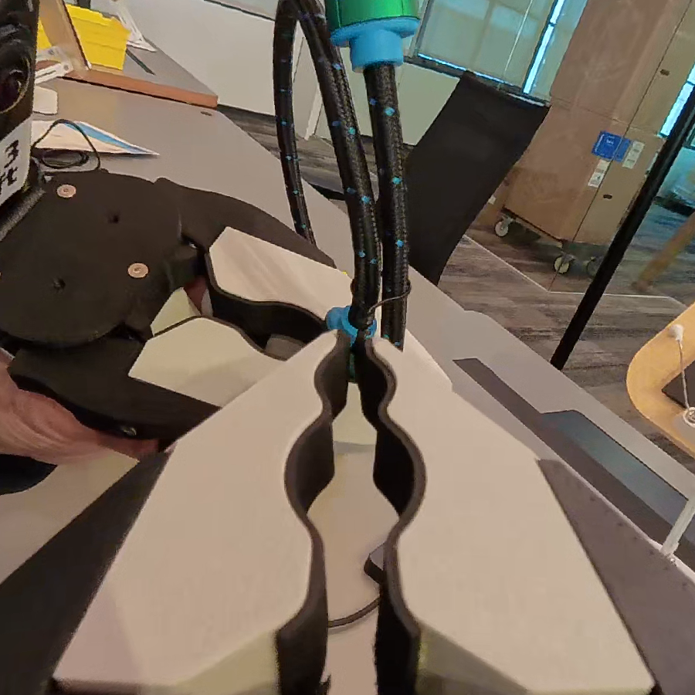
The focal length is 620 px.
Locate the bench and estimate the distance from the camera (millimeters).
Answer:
(5, 536), 397 millimeters

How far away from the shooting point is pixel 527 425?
736mm

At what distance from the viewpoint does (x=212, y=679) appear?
0.062m

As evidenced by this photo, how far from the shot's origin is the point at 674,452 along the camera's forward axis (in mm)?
2348

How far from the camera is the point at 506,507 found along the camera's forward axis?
0.276 feet

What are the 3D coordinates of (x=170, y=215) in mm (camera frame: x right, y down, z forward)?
(-59, -42, 211)

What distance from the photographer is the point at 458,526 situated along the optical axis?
0.081 meters

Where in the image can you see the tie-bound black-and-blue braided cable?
(360, 173)

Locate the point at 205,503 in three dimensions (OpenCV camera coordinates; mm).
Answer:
(-20, 22, 85)

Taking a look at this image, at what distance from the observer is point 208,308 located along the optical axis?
0.735 feet

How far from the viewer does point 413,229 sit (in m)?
1.488

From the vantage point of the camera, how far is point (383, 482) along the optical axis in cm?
10.7
